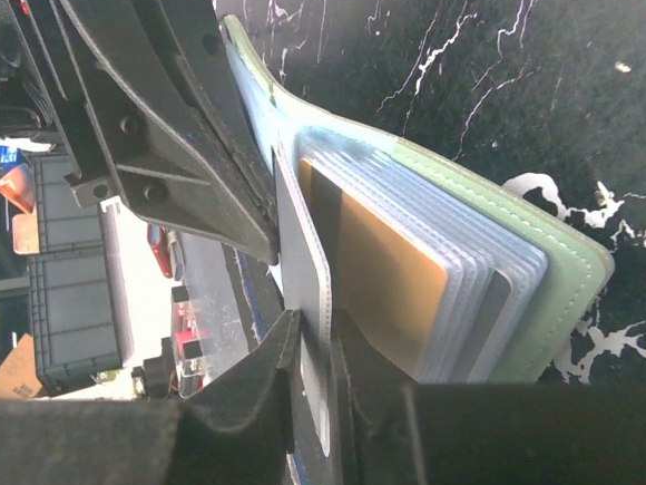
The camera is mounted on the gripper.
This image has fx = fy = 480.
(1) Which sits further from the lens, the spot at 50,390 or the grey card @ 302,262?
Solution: the spot at 50,390
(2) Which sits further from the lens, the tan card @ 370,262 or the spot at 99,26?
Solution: the spot at 99,26
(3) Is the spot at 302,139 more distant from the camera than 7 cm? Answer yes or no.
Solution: yes
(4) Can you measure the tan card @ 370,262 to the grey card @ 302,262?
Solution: about 0.7 in
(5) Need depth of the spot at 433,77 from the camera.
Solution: about 6.1 in
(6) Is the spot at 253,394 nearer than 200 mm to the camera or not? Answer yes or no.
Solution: yes
